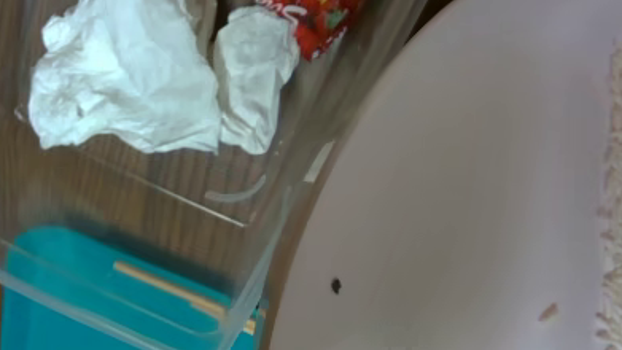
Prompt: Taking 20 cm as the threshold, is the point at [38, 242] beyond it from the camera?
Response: Yes.

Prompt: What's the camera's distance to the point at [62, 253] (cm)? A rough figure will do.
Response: 33 cm.

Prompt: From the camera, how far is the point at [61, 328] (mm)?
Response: 367 mm.

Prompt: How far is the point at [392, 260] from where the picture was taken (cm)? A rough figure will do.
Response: 12 cm.

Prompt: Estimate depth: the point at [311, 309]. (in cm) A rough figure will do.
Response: 11 cm.

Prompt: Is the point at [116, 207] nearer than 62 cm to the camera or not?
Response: Yes.

